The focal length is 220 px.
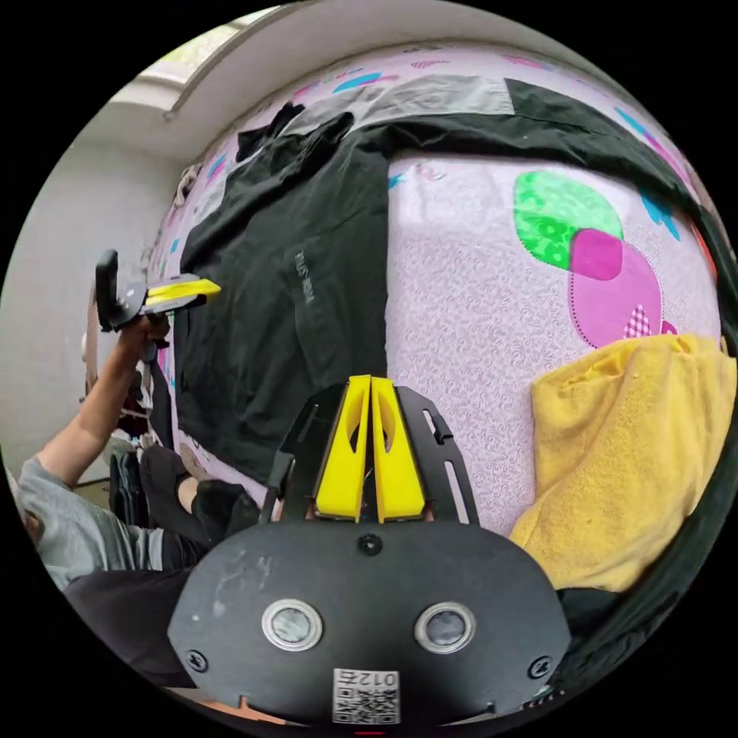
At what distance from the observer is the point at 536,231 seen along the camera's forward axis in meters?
0.19

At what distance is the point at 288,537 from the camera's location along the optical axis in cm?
4.5

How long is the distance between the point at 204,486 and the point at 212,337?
0.37 m

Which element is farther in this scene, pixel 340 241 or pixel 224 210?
pixel 224 210

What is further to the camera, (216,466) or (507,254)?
(216,466)

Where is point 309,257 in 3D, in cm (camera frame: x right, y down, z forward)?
(-9.1, -18.8, 30.4)

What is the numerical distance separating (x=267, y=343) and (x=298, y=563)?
1.194 ft

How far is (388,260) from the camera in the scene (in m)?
0.28

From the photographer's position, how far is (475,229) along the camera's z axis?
8.77 inches

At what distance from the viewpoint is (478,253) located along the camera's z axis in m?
0.23

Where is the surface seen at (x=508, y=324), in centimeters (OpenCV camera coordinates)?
(16.7, -6.1, 22.0)

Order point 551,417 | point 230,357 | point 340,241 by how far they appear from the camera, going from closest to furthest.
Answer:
point 551,417 → point 340,241 → point 230,357

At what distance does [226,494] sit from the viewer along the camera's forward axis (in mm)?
405

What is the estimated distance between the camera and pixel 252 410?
37.8cm

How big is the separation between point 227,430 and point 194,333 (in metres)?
0.35

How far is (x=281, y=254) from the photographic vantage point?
33.2 cm

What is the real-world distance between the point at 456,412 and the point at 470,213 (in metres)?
0.27

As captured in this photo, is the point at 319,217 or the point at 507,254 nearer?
the point at 507,254

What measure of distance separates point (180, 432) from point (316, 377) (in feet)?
2.74

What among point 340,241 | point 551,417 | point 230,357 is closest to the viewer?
point 551,417

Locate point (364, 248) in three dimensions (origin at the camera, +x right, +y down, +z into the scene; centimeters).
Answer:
(-0.3, -16.8, 25.6)

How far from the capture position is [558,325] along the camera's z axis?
0.19 metres

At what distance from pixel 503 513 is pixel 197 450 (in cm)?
87.4
